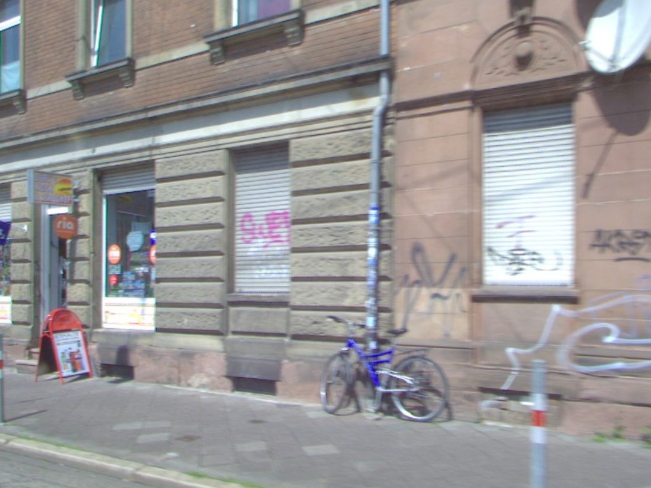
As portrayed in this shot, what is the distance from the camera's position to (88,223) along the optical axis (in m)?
10.4

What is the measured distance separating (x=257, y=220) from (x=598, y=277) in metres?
4.58

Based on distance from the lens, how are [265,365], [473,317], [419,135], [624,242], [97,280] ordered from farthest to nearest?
[97,280] > [265,365] > [419,135] > [473,317] > [624,242]

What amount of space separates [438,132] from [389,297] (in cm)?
191

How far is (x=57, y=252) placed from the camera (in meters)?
11.7

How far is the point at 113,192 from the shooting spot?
10.5 metres

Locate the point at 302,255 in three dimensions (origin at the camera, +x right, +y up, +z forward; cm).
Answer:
(-29, -15, 799)

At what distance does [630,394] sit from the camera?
5.73m

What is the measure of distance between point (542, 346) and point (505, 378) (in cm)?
50

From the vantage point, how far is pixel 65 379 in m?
9.79

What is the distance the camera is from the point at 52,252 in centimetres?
1162

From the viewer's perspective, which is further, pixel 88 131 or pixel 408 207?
pixel 88 131

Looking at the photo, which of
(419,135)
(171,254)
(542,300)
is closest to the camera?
(542,300)

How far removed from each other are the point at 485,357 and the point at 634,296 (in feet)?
5.33

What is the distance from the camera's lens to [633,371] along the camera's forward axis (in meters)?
5.75

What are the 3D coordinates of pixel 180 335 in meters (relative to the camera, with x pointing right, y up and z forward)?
(-2.15, -1.31, 9.14)

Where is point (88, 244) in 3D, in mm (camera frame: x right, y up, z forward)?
(-3931, -16, 10364)

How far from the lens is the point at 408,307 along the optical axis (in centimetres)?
714

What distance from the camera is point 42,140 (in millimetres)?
11047

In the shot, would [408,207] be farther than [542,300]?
Yes

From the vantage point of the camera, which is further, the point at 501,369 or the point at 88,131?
the point at 88,131

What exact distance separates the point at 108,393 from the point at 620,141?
716 centimetres

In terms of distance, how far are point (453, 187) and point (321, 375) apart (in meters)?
2.75
